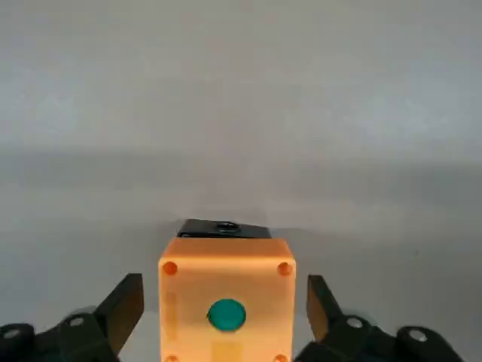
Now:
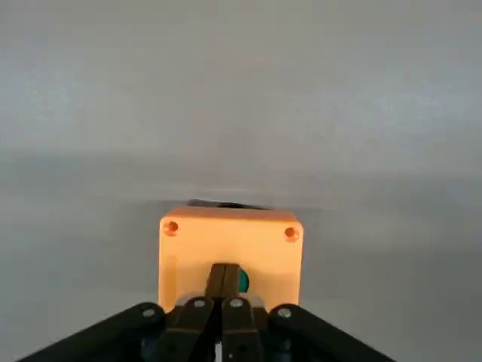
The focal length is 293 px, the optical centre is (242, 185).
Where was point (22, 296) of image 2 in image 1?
[32, 312]
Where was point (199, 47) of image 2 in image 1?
[192, 76]
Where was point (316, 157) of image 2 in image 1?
[306, 177]
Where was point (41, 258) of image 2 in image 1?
[49, 276]
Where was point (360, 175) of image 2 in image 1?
[348, 193]
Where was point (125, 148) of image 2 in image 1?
[125, 172]
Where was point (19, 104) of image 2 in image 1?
[24, 134]
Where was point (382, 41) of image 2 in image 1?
[367, 66]
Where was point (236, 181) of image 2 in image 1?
[230, 201]
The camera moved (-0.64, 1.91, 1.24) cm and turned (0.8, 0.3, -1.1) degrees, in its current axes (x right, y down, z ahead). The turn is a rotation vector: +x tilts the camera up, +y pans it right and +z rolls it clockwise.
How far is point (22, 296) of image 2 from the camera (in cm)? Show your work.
Match in image 1: (32, 312)
Lens distortion: small
Without the rotation = (32, 312) rotated by (-0.8, -0.3, 1.1) degrees = (26, 313)
Shift in y = 313 - 296 = 17 px
Pixels from centre = 313 - 185 = 128 px
Depth = (focal length · move down - pixels from centre · move ahead) / shift = (293 · 1.91 - 128 · 1.24) / 17 = (559.63 - 158.72) / 17 = 400.91 / 17 = 23.6 cm
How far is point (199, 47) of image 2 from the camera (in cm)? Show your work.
Match in image 1: (192, 76)
Lens distortion: small
Without the rotation = (192, 76) rotated by (-0.8, -0.3, 1.1) degrees = (193, 80)
Shift in y = 80 - 47 = 33 px
Pixels from centre = 80 - 185 = -105 px
Depth = (focal length · move down - pixels from centre · move ahead) / shift = (293 · 1.91 - (-105) · 1.24) / 33 = (559.63 - (-130.2)) / 33 = 689.83 / 33 = 20.9 cm
